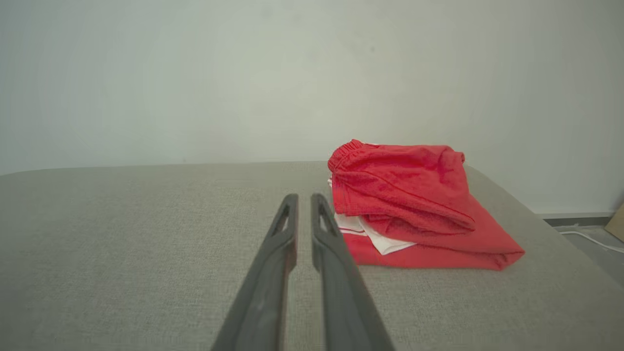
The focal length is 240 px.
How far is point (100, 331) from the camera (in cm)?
18.7
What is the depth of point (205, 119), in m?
0.58
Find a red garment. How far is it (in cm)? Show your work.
Pixel: (399, 184)
Edge pixels: (422, 267), (430, 145)
Apparent span = √((430 − 422)² + (267 − 145)²) = 122 px
Physical span ≈ 13.5 cm
Distance = focal length × physical span / apparent span = 240 × 13.5 / 122 = 26.6 cm
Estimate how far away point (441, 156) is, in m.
0.28
